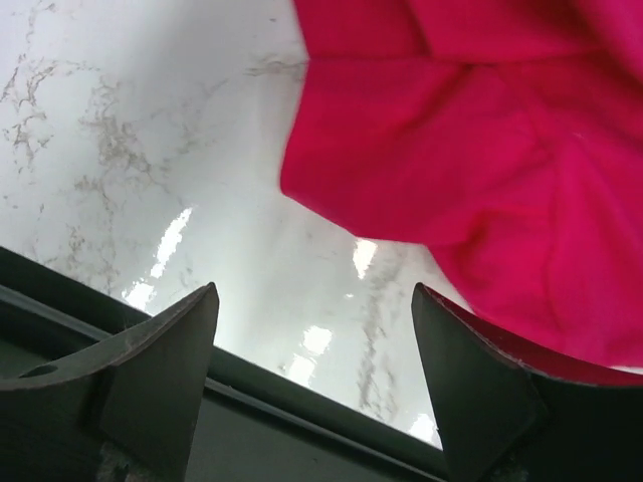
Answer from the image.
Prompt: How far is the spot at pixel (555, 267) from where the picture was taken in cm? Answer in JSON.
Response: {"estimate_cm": 21.3}

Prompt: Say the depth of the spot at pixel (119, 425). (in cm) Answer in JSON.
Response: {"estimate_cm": 7.7}

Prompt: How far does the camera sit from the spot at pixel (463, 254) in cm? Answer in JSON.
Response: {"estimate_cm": 20.8}

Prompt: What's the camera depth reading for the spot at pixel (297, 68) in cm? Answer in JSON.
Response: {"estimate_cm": 20.5}

